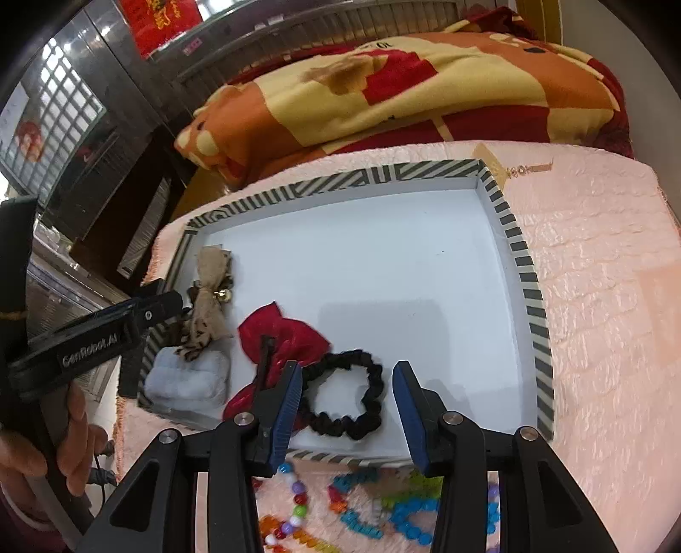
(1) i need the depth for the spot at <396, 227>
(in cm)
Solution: 21.6 cm.
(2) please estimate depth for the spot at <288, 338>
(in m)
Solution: 0.185 m.
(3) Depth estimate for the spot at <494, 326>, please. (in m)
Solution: 0.160 m.
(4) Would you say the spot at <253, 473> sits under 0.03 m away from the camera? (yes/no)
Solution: No.
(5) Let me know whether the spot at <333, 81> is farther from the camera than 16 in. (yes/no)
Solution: No.
